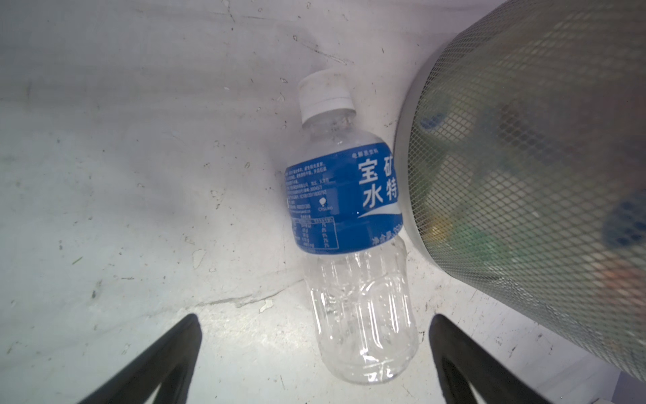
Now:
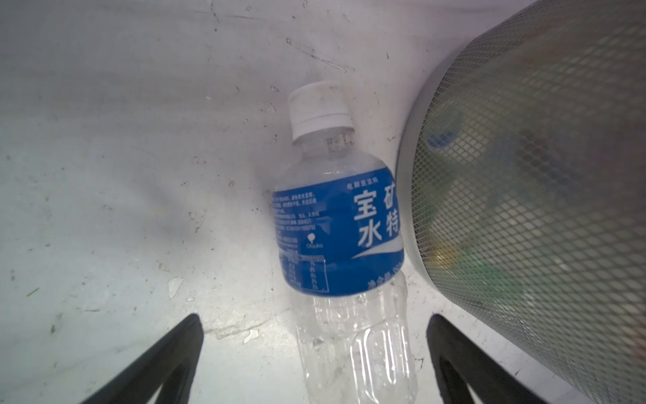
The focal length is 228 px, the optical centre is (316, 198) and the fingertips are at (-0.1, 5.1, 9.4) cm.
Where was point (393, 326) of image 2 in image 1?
[395, 280]
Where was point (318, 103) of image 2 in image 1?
[324, 88]
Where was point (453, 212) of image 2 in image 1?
[444, 183]
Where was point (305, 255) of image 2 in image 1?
[317, 218]
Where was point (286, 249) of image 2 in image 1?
[299, 216]
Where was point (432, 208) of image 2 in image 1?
[426, 183]
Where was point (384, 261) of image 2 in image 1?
[386, 221]
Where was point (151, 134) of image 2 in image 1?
[178, 120]
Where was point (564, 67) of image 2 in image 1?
[530, 49]
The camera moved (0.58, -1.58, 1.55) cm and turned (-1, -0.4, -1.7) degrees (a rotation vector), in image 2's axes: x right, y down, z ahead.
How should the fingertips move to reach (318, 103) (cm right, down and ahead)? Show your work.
Match in image 1: (324, 88)
Lens distortion: small, but non-square pixels can throw off triangulation
Depth: about 10.4 cm
Right of the camera: about 0.1 cm
Down from the camera: about -4.1 cm
Offset = (right, down, depth) - fingertips = (0.1, -4.1, 10.4) - (-0.1, 5.1, 9.4) = (0.2, -9.2, 1.0) cm
Would closing now pinch that exact spot? no
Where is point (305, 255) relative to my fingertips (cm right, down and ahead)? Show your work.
Match in image 1: (317, 218)
Lens distortion: small
Without the rotation = (317, 218) rotated by (1, 0.4, 1.7) degrees = (318, 214)
Shift in y = 214 - 255 = -41 px
Pixels from centre = 214 - 198 = 16 px
Depth = (focal length * move down - pixels from centre * move ahead) / shift = (228 * (-1.58) - 16 * 1.55) / (-41) = (-360.24 - 24.8) / (-41) = -385.04 / (-41) = 9.4 cm
Right of the camera: about -0.5 cm
Down from the camera: about 2.2 cm
Offset = (right, down, depth) - fingertips = (-0.5, 2.2, 9.4) - (-0.1, 5.1, 9.4) = (-0.4, -2.9, 0.0) cm
Would closing now pinch that exact spot? no
